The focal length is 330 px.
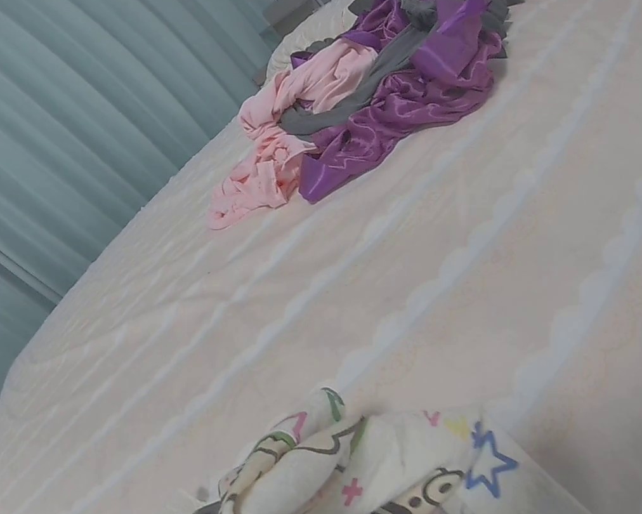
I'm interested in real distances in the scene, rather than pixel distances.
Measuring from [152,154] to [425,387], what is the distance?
4.898 ft

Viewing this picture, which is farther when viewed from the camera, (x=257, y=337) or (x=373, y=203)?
(x=373, y=203)

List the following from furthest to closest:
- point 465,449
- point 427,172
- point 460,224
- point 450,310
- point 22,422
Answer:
point 22,422
point 427,172
point 460,224
point 450,310
point 465,449

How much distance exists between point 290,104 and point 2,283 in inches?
60.34

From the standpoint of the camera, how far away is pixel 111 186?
4.103ft

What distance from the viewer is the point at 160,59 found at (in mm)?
1253

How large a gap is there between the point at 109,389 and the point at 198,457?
211mm

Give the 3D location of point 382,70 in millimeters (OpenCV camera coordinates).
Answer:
(77, -213, 375)

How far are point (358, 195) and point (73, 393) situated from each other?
1.537ft

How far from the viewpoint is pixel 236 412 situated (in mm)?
201

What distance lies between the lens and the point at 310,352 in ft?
0.69

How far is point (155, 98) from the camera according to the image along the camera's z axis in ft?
4.19

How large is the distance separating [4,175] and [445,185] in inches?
61.64

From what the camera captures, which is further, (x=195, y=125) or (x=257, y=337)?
(x=195, y=125)

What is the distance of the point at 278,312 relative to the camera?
256mm

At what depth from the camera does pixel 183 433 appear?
0.679ft

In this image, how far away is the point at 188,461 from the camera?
0.609 ft

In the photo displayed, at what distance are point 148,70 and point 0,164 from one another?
0.74 metres

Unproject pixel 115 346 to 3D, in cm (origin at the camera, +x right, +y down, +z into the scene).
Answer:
(-28.2, 11.6, 38.4)

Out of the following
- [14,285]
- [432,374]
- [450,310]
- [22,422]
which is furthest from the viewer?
[14,285]

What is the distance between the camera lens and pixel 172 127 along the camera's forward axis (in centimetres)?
135.2

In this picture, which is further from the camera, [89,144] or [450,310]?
[89,144]

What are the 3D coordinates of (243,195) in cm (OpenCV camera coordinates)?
(-9.9, -8.5, 43.8)
